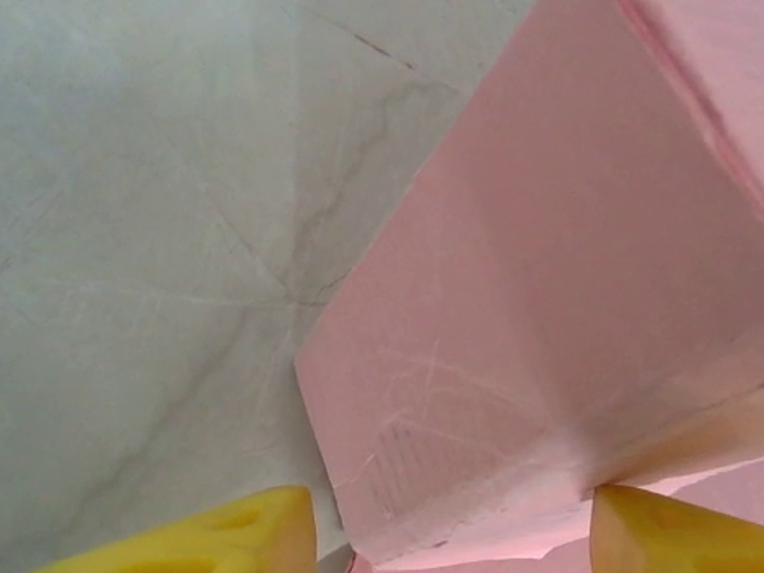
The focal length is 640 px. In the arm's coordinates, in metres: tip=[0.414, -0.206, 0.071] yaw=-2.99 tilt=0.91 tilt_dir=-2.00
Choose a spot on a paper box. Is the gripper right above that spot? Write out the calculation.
Paper box: pixel (592, 301)
Going straight down, the gripper lands at: (452, 522)
Gap right in the picture ≈ -0.010 m, ignoring height (the point only appears right of the landing spot because of the viewpoint)
Gap up in the picture ≈ 0.024 m
Picture right, in the arm's axes = (cos(yaw), sin(yaw)) = (cos(-2.99), sin(-2.99)) = (-0.989, -0.151)
Picture up, in the arm's axes = (-sin(yaw), cos(yaw)) = (0.151, -0.989)
Move = gap right × picture right + gap up × picture up = -0.010 × (-0.989, -0.151) + 0.024 × (0.151, -0.989) = (0.014, -0.022) m
Target = tip + move = (0.414, -0.206) + (0.014, -0.022) = (0.428, -0.228) m
Distance to move = √(0.014² + (-0.022)²) = 0.026 m
Lined up (within 0.02 m)? 0.026 ≥ 0.02, so no
